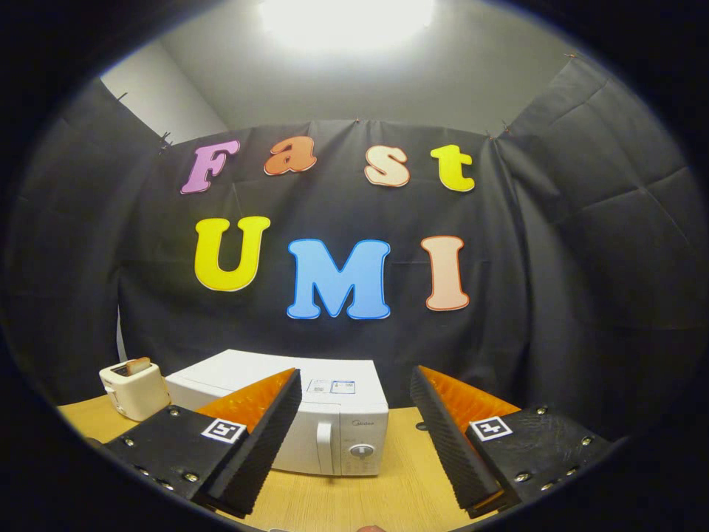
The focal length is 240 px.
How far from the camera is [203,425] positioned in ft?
0.204

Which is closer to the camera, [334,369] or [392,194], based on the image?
[334,369]

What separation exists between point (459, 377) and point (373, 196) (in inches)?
31.54

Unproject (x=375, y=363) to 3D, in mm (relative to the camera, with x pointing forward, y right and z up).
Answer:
(726, 67, -361)

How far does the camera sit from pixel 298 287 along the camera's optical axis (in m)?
0.782

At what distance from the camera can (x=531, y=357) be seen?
534 millimetres

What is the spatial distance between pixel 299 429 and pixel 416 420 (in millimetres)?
419

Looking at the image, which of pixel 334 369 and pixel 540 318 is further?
pixel 540 318

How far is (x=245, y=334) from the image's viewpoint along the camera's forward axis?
74.7 cm

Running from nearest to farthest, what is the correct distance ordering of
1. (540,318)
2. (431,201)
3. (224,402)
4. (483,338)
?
(224,402), (540,318), (483,338), (431,201)

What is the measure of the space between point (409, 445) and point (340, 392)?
29.1 centimetres

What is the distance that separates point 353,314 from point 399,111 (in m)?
1.882

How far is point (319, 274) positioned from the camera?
789 mm

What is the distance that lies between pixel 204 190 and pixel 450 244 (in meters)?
1.045

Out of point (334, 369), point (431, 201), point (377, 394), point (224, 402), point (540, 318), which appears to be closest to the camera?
point (224, 402)

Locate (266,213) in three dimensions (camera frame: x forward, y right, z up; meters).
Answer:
(0.846, -0.330, 0.225)

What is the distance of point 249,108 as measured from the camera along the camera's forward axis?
1.698 meters

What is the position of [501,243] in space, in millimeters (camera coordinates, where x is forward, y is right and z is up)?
(739, 515, 96)

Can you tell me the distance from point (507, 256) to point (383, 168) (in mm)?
595

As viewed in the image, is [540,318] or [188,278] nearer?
[540,318]

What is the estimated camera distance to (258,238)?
821 mm

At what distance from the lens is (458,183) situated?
0.866 m

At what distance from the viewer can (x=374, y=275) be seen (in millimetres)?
787
